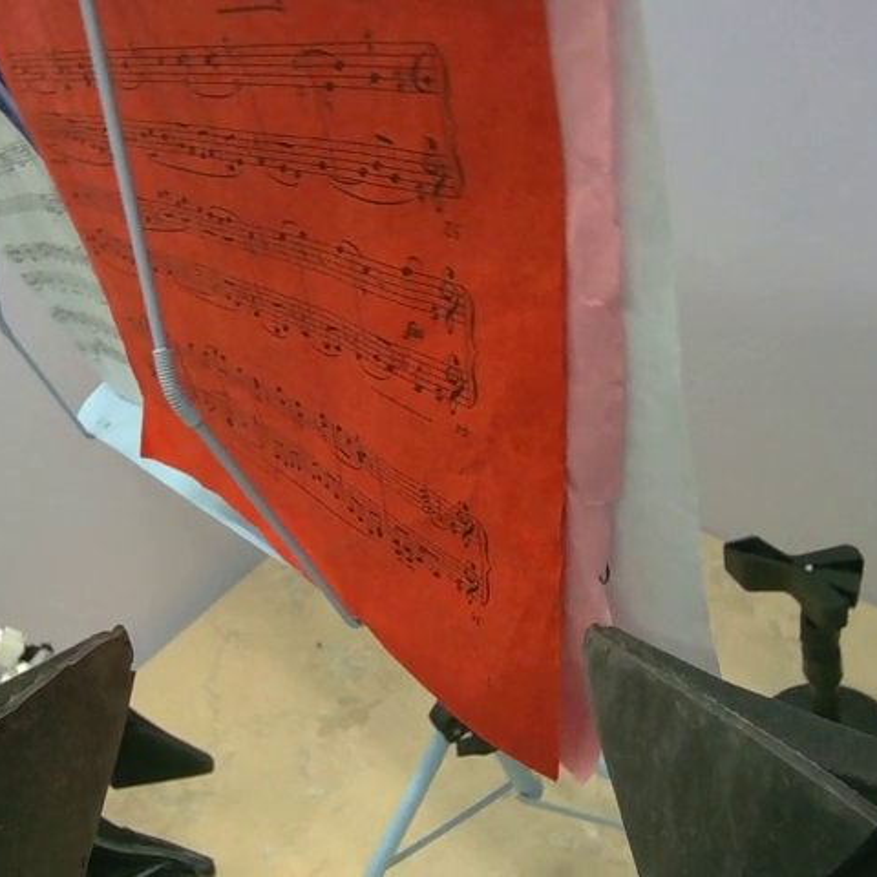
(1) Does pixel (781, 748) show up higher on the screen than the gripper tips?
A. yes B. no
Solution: B
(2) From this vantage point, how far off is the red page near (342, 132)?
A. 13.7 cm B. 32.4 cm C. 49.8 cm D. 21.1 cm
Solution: A
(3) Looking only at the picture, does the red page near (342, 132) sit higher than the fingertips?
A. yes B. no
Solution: A
